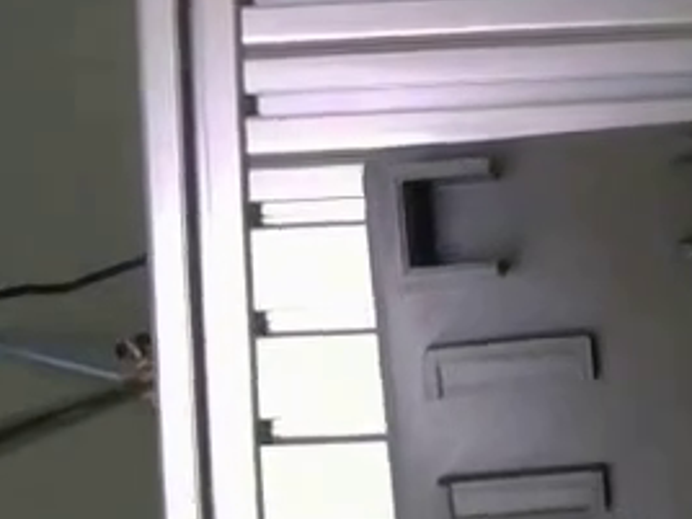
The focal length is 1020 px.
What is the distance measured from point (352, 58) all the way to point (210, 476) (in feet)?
0.531

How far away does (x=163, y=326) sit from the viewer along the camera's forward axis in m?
0.389

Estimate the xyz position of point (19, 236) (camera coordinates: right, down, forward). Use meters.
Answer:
(-0.368, -0.026, 1.258)

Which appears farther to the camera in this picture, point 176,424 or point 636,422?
point 176,424

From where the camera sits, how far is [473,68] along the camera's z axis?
365mm

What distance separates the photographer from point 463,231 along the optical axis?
1.180 feet

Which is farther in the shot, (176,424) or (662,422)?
(176,424)

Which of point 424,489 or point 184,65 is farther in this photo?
point 184,65

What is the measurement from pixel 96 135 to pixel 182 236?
0.889 meters

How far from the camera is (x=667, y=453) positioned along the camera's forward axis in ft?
1.128

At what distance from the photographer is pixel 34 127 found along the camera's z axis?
1.251m

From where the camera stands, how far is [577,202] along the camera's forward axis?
351mm

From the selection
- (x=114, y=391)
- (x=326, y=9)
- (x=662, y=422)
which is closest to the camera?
(x=662, y=422)

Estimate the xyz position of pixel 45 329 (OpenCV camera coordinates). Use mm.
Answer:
(-340, 81, 1255)

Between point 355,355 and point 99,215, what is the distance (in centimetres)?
91.3

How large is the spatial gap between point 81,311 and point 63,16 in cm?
33.8

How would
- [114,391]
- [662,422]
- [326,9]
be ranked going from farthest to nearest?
[114,391] > [326,9] > [662,422]

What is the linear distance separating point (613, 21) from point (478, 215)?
0.277 ft

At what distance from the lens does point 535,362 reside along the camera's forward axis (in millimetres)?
347

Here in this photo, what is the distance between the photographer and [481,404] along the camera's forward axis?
0.356 metres

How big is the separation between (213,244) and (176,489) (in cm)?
9.0

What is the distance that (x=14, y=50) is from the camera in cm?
125.2

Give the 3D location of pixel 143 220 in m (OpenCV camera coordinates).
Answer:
(-0.226, -0.044, 1.229)
